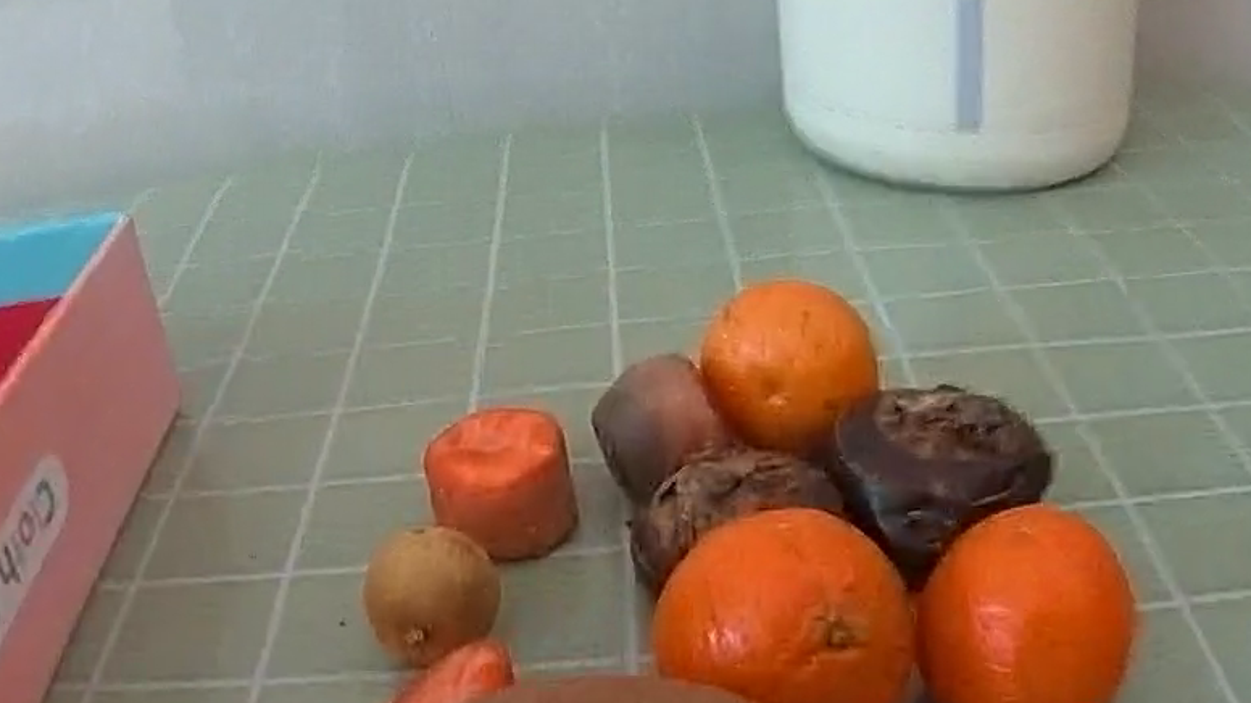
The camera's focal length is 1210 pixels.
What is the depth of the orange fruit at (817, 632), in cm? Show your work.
Real size: about 4.1 cm
Edge pixels: (684, 560), (907, 681)
Size in the image = sqrt((907 - 684)^2 + (681 - 560)^2) = 254 px
Depth = focal length * real size / size in the image = 1210 * 4.1 / 254 = 19.5 cm
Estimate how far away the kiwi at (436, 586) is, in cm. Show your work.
Real size: about 2.5 cm
Edge pixels: (370, 620), (491, 559)
Size in the image = sqrt((491 - 370)^2 + (620 - 559)^2) = 136 px
Depth = focal length * real size / size in the image = 1210 * 2.5 / 136 = 22.2 cm
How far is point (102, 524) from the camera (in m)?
0.27
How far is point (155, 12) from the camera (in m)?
0.48
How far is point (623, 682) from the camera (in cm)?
16.7
